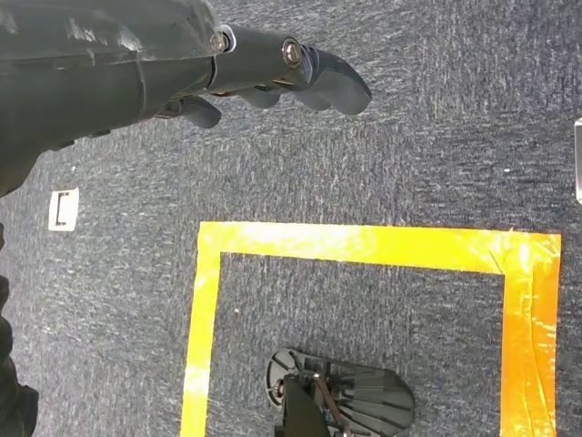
**what is distance of the spot at (405, 105) to the camera
I need it in cm.**
67.8cm

**Is the distance from the camera to the spot at (328, 345) greater than the distance to the spot at (555, 256)?**
yes

**Please compute the straight-line distance between the spot at (175, 267) and the spot at (487, 20). I need it in cm.**
74.4cm

**I wonder if the spot at (95, 163) is further away from the camera than the spot at (175, 267).**
yes

**Quick one: the spot at (487, 20) or the spot at (75, 270), which is farther out from the camera?**
the spot at (75, 270)

**Give me the direct distance from the spot at (328, 345) to the spot at (75, 270). I need it in cm.**
74.7cm

**What is the direct line distance between the spot at (95, 163) and the spot at (405, 105)? I need it in cm.**
82.1cm

